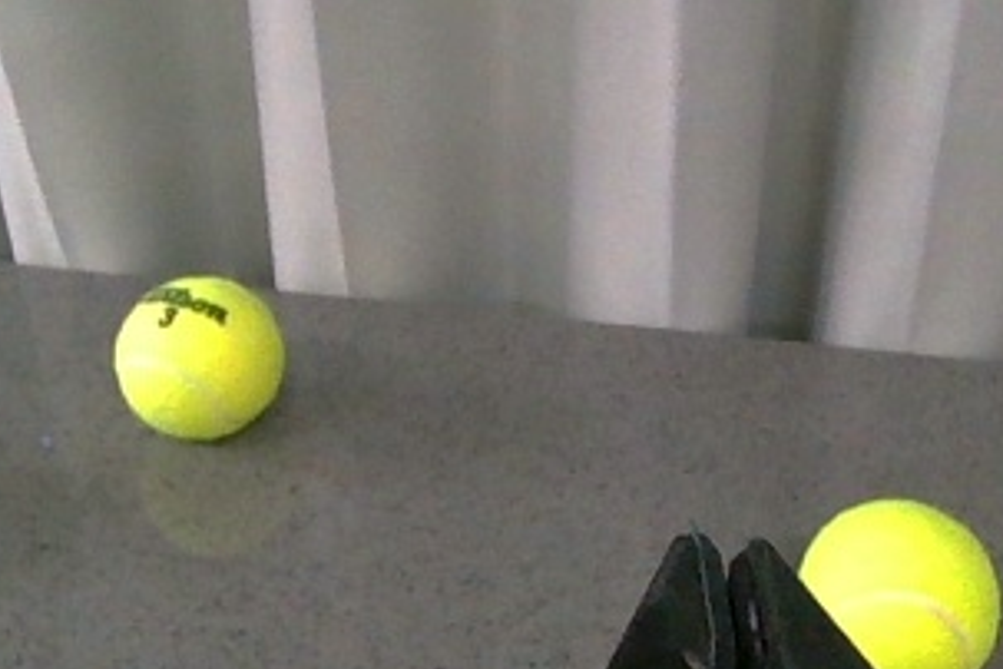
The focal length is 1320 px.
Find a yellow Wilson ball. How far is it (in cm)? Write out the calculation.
Location: (902, 574)
Endpoints: (847, 511), (980, 668)
Apparent size = √((980 - 847)² + (668 - 511)²) = 206 px
True size ≈ 6.4 cm
Distance = focal length × true size / apparent size = 1320 × 6.4 / 206 = 41.0 cm
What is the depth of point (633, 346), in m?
0.655
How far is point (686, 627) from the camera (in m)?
0.086
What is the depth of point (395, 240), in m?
0.676
